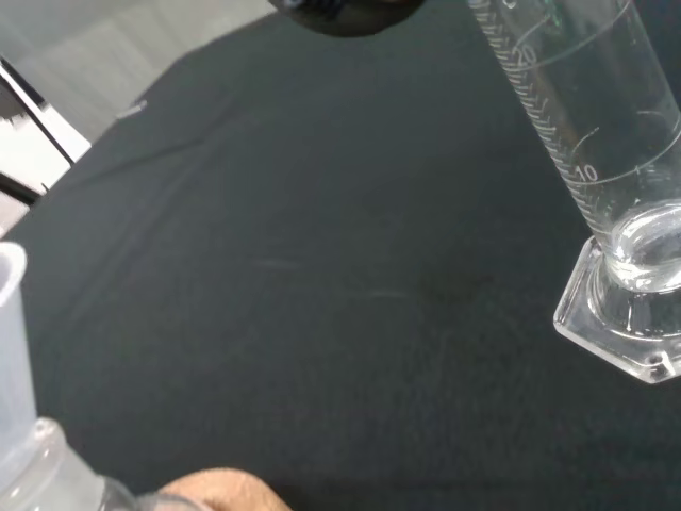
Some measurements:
From the camera's viewpoint, the closer of the point at (166, 457) and the point at (214, 244) is the point at (166, 457).
From the camera's viewpoint, the closer of the point at (268, 442) and the point at (282, 236) is the point at (268, 442).
From the camera's viewpoint, the closer of the point at (134, 67) and the point at (296, 147) is the point at (296, 147).
Looking through the camera, the point at (521, 230) is about 27.8 cm away.
